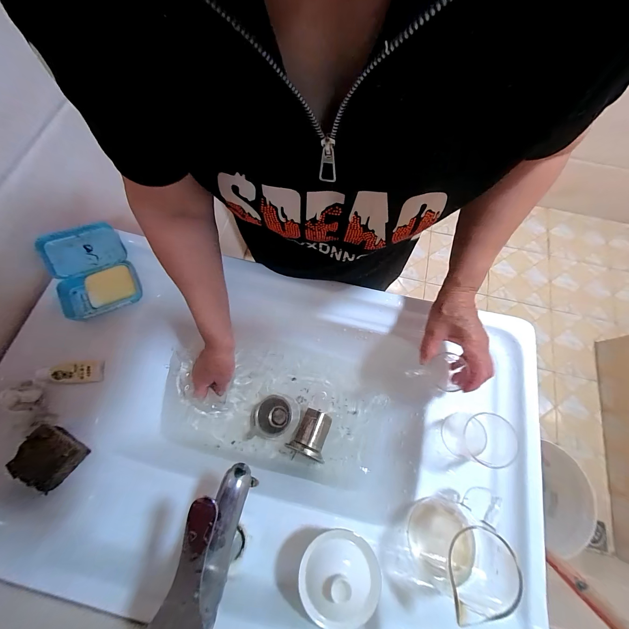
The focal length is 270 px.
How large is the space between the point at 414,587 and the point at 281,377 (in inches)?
13.75

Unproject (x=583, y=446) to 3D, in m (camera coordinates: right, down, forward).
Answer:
(1.184, 0.581, 1.191)

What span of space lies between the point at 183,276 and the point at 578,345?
1.70 m

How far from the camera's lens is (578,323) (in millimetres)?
1334

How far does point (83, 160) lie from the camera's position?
18.74 inches

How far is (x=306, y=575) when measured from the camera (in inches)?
12.11

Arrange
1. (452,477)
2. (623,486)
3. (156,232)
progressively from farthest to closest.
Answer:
(623,486)
(452,477)
(156,232)

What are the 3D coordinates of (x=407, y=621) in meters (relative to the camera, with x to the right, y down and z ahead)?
(0.108, 0.358, 0.315)

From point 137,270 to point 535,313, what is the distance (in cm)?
162.3

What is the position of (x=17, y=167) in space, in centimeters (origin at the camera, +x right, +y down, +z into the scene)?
(-42.3, -20.9, 38.5)

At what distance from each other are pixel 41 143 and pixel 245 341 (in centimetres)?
43.1

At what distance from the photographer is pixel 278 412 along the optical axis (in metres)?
0.53

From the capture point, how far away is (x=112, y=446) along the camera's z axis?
415 millimetres

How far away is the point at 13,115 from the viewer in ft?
1.19

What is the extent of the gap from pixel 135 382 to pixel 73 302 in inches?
6.47

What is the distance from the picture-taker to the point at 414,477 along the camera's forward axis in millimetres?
408

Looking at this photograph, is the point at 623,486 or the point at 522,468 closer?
the point at 522,468

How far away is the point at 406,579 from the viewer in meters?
0.34

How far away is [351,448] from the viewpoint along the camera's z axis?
48.8 centimetres

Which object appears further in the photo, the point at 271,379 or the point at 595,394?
the point at 595,394

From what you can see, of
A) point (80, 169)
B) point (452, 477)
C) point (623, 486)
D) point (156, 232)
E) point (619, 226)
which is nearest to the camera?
point (156, 232)

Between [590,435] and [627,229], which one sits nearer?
[590,435]

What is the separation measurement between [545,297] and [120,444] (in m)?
1.75
